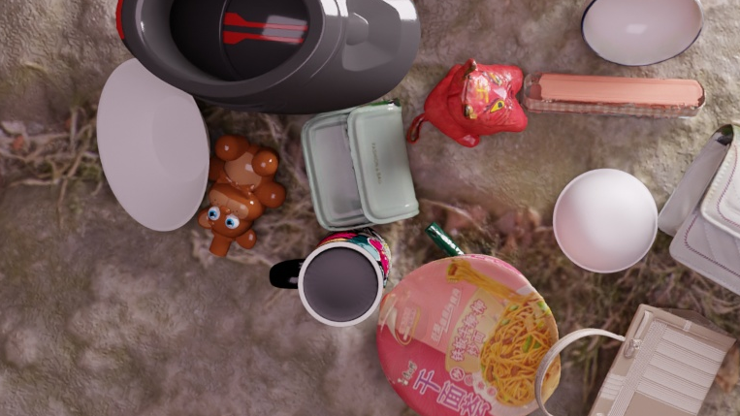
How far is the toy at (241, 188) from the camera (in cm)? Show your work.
Endpoints: (243, 136), (217, 256)
True span ≈ 12.6 cm
Apparent span = √((243 − 217)² + (256 − 136)²) = 123 px
Focal length ≈ 890 px
Depth = focal length × true span / apparent span = 890 × 12.6 / 123 = 91.2 cm
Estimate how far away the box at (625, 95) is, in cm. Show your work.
Endpoints: (524, 92), (704, 100)
True span ≈ 18.6 cm
Apparent span = √((704 − 524)² + (100 − 92)²) = 180 px
Depth = focal length × true span / apparent span = 890 × 18.6 / 180 = 92.0 cm
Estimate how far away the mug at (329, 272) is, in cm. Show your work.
Endpoints: (269, 275), (388, 275)
True span ≈ 11.9 cm
Apparent span = 388 − 269 = 119 px
Depth = focal length × true span / apparent span = 890 × 11.9 / 119 = 89.0 cm
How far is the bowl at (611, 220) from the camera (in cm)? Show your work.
Endpoints: (552, 220), (657, 220)
True span ≈ 10.9 cm
Apparent span = 657 − 552 = 105 px
Depth = focal length × true span / apparent span = 890 × 10.9 / 105 = 92.4 cm
